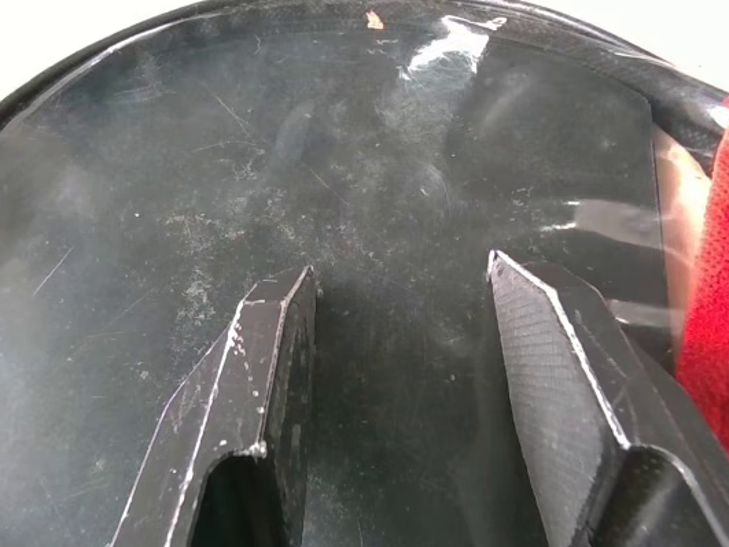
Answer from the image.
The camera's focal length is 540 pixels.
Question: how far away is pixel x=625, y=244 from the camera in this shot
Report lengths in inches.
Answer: Estimated at 4.6 inches.

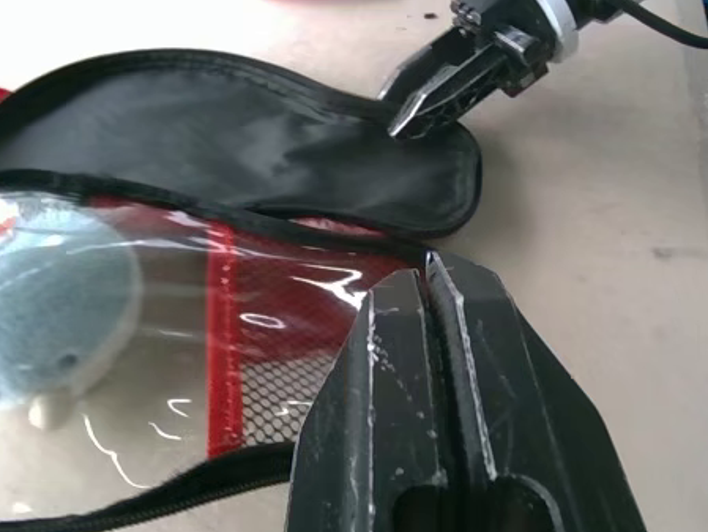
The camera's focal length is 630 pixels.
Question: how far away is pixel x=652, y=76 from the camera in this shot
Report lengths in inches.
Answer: Estimated at 15.7 inches.

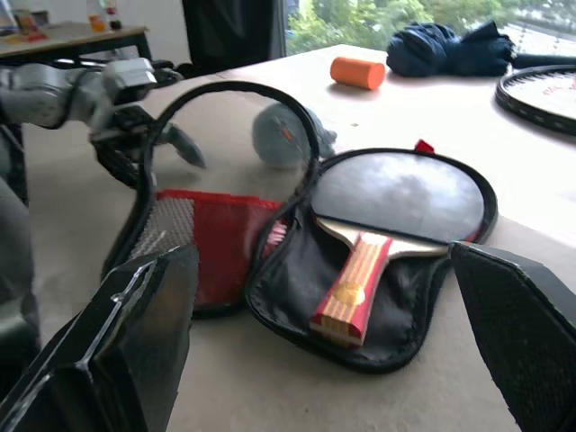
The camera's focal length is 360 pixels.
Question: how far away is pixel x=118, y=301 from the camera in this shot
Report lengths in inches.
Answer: Estimated at 2.6 inches.

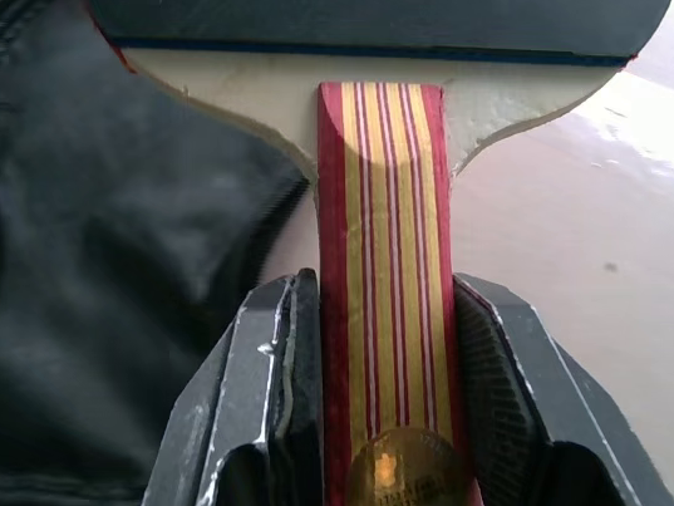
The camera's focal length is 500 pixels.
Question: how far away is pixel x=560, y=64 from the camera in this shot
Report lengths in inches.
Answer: Estimated at 4.2 inches.

